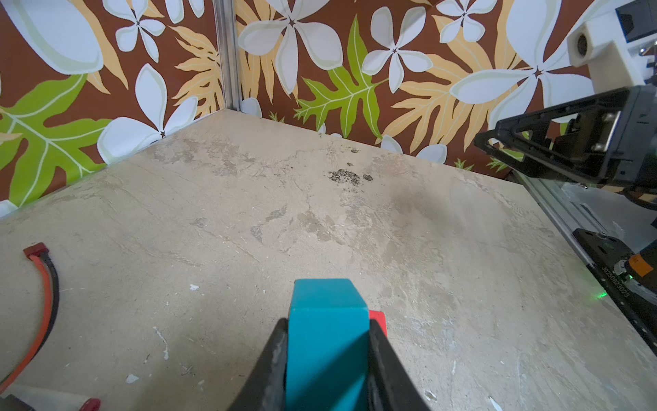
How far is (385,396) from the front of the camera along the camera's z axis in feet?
0.179

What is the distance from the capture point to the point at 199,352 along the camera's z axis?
18.3 centimetres

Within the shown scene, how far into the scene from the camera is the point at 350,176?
0.417m

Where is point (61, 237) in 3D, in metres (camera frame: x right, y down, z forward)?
(-0.279, 0.034, 0.241)

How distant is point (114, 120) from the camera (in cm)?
36.5

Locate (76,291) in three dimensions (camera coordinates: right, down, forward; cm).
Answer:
(-22.1, 7.3, 20.4)

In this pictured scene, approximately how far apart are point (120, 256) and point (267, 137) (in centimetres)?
31.3

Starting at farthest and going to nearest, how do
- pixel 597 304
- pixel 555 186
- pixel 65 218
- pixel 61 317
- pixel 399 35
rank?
pixel 555 186 → pixel 399 35 → pixel 597 304 → pixel 65 218 → pixel 61 317

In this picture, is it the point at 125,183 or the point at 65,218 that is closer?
the point at 65,218

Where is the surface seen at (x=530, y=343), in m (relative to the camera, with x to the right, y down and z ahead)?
(0.205, 0.132, 0.232)

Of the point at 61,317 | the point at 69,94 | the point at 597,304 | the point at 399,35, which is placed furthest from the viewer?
the point at 399,35

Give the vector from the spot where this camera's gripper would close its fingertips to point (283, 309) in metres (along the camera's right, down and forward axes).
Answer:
(-0.041, 0.044, 0.125)

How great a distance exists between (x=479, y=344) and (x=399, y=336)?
80 mm

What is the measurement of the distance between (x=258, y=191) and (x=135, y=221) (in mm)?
148

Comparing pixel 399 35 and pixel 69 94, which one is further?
pixel 399 35

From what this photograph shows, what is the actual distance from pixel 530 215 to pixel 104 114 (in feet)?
2.351

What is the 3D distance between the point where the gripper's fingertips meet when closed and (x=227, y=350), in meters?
0.138

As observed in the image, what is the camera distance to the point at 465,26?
43.3cm

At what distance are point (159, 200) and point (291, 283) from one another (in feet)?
0.685

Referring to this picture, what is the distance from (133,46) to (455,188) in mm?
593

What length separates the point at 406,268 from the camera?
0.278m

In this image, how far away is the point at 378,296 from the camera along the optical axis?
0.244m

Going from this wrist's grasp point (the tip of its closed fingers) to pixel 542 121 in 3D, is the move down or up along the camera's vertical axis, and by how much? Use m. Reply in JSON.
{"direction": "up", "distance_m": 0.116}

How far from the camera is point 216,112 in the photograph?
0.540 m

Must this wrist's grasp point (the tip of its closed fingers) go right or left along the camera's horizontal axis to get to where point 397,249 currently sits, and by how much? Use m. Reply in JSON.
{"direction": "right", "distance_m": 0.092}

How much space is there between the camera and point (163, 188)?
12.57 inches

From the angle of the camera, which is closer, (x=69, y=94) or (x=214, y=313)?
(x=214, y=313)
